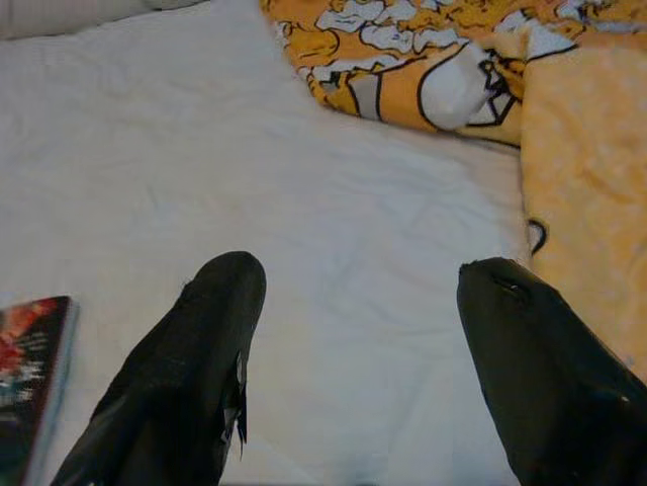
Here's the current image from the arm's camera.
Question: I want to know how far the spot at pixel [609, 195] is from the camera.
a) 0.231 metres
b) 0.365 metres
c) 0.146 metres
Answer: b) 0.365 metres

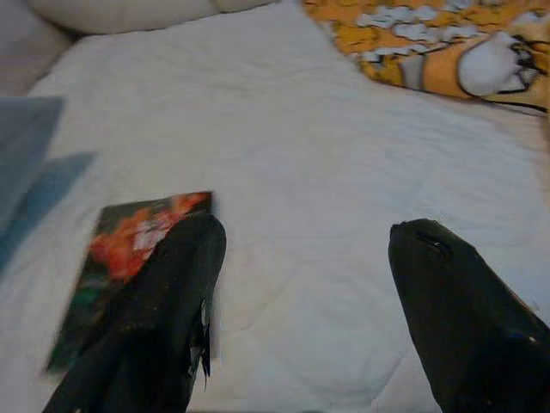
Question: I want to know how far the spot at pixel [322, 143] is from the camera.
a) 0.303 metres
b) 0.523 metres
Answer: b) 0.523 metres

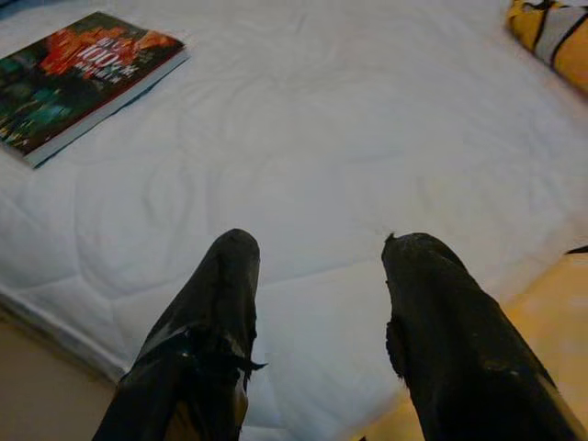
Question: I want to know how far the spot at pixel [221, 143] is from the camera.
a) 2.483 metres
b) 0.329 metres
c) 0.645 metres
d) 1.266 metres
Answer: b) 0.329 metres

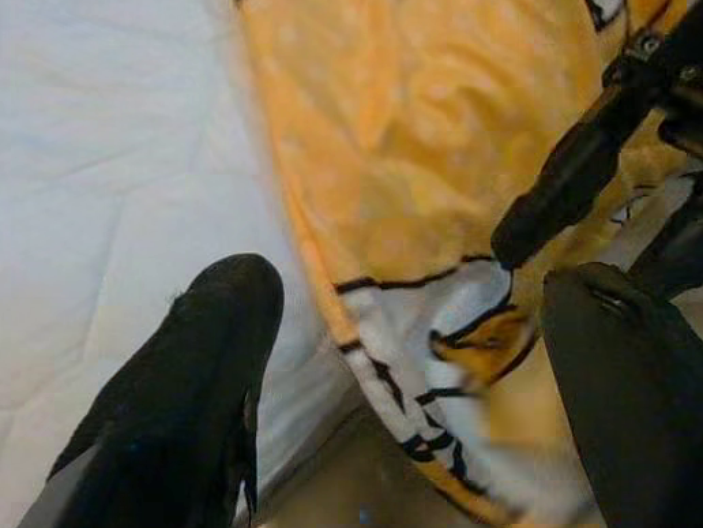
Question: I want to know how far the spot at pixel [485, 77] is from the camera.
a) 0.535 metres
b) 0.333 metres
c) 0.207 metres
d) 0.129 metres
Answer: b) 0.333 metres

